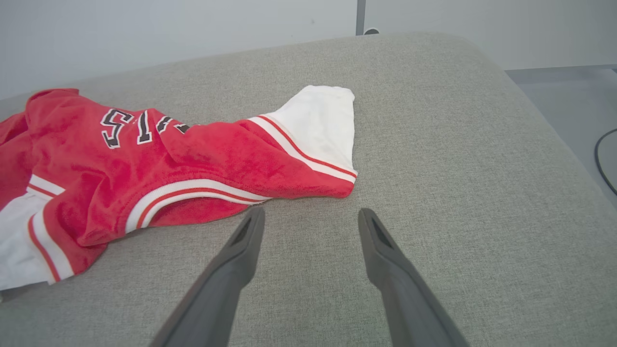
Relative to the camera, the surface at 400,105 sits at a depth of 28 cm.
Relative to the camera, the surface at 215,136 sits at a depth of 18 cm.
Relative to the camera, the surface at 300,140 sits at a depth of 22 cm.
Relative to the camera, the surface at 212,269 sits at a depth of 7 cm.
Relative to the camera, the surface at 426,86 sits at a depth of 29 cm.
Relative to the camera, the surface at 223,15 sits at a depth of 50 cm.
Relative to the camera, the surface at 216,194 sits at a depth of 19 cm.
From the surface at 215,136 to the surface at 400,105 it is 21 cm.
